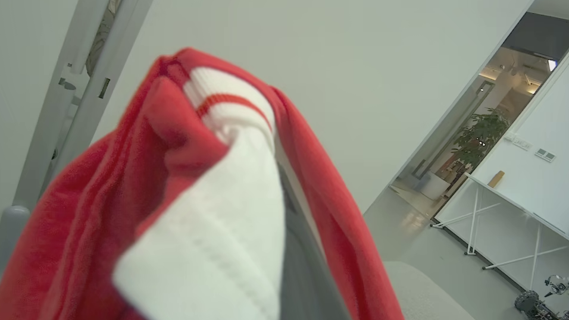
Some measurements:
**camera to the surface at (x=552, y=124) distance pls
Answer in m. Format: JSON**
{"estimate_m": 2.860}

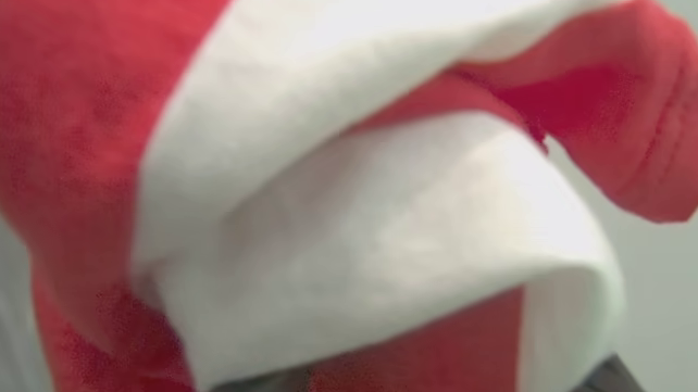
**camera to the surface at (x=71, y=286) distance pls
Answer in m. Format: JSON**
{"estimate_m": 0.083}

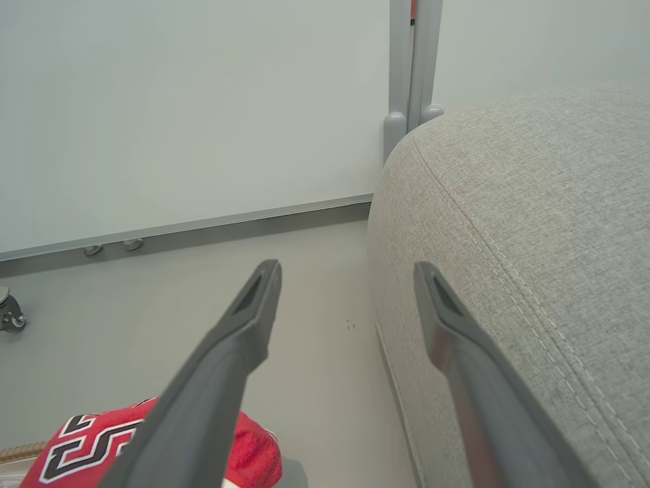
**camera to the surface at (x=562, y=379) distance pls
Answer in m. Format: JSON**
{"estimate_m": 0.137}

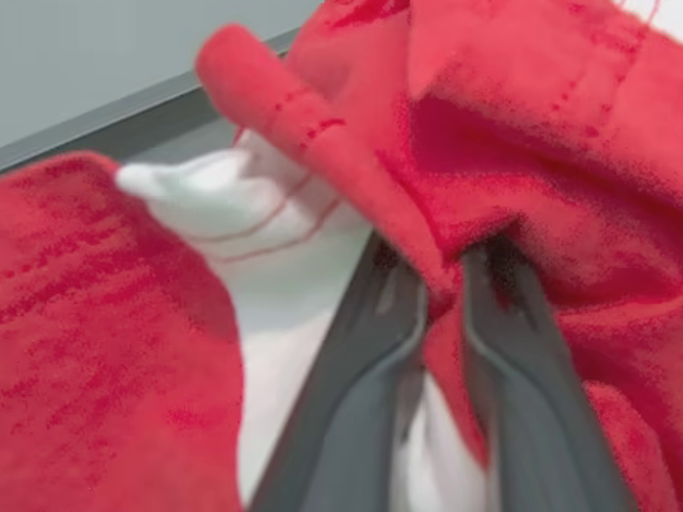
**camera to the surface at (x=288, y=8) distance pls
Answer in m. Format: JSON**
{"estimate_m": 0.699}

